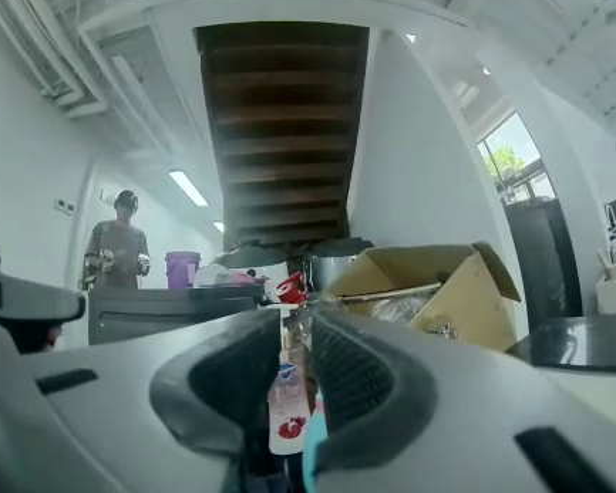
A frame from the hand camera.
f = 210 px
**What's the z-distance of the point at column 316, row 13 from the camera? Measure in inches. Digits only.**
32.8

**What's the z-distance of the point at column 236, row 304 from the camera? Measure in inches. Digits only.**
20.0

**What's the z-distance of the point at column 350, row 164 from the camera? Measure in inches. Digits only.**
72.0

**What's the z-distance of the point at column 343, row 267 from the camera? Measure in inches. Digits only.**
56.8

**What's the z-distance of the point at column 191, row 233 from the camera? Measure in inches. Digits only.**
154.6

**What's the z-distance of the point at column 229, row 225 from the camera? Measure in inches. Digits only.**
87.9

